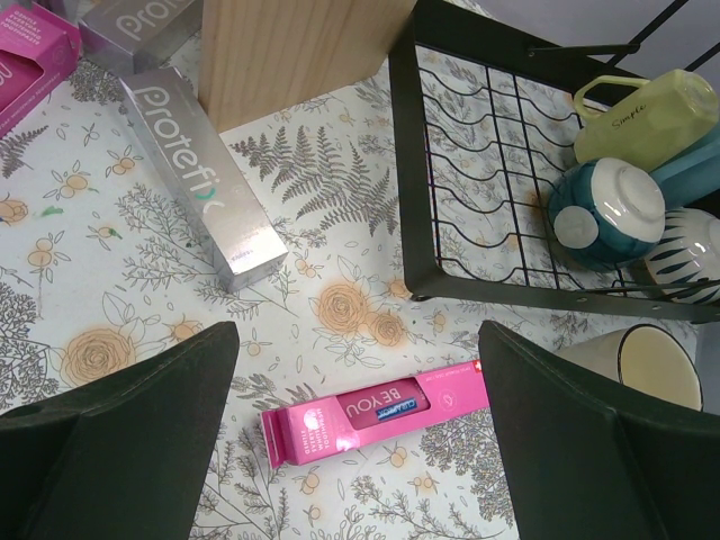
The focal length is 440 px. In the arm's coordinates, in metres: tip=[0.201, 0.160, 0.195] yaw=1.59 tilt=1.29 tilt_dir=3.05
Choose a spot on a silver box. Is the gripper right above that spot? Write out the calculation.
Silver box: at (194, 162)
Spot straight below the gripper: (266, 397)
Gap right in the image ≈ -0.071 m
Gap up in the image ≈ 0.151 m
Image right, in the arm's axes = (cos(yaw), sin(yaw)) = (cos(1.59), sin(1.59)) = (-0.019, 1.000)
Image up, in the arm's axes = (-sin(yaw), cos(yaw)) = (-1.000, -0.019)
Move = gap right * image right + gap up * image up = -0.071 * (-0.019, 1.000) + 0.151 * (-1.000, -0.019) = (-0.150, -0.074) m
Target = tip + move = (0.201, 0.160) + (-0.150, -0.074) = (0.051, 0.086) m
Distance to move = sqrt((-0.150)^2 + (-0.074)^2) = 0.167 m
Lined up (within 0.02 m)? 0.167 >= 0.02, so no
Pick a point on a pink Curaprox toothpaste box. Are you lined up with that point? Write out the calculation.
Pink Curaprox toothpaste box: at (321, 428)
Spot straight below the gripper: (266, 397)
Gap right in the image ≈ 0.032 m
Gap up in the image ≈ -0.022 m
Image right, in the arm's axes = (cos(yaw), sin(yaw)) = (cos(1.59), sin(1.59)) = (-0.019, 1.000)
Image up, in the arm's axes = (-sin(yaw), cos(yaw)) = (-1.000, -0.019)
Move = gap right * image right + gap up * image up = 0.032 * (-0.019, 1.000) + (-0.022) * (-1.000, -0.019) = (0.021, 0.032) m
Target = tip + move = (0.201, 0.160) + (0.021, 0.032) = (0.222, 0.192) m
Distance to move = sqrt(0.021^2 + 0.032^2) = 0.038 m
Lined up (within 0.02 m)? 0.038 >= 0.02, so no
